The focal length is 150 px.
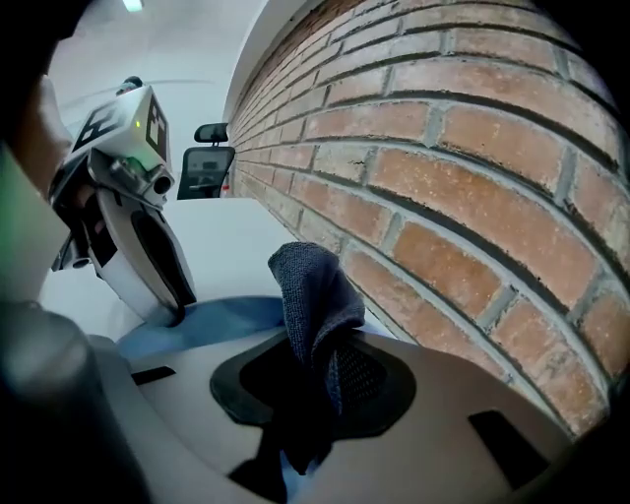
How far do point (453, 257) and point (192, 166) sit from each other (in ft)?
5.095

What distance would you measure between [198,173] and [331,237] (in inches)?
53.07

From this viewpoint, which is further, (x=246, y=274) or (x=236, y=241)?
(x=236, y=241)

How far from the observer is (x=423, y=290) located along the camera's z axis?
4.89 inches

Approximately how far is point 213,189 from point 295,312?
1075 mm

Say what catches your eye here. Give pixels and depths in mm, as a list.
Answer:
- dark cloth (311,290): 94 mm

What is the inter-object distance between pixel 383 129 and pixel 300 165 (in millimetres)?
179

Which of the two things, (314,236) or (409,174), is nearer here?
(409,174)

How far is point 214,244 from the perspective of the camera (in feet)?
0.768

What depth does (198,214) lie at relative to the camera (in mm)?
322

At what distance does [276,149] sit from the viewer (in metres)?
0.357

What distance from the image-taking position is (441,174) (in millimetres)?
97

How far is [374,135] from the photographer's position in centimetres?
14.0

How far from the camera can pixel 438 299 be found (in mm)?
113

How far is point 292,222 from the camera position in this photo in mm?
318

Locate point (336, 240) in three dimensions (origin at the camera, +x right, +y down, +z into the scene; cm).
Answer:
(3.0, -1.9, 21.7)

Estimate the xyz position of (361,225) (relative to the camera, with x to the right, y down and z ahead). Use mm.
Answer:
(56, -34, 178)

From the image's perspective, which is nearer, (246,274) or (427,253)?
(427,253)
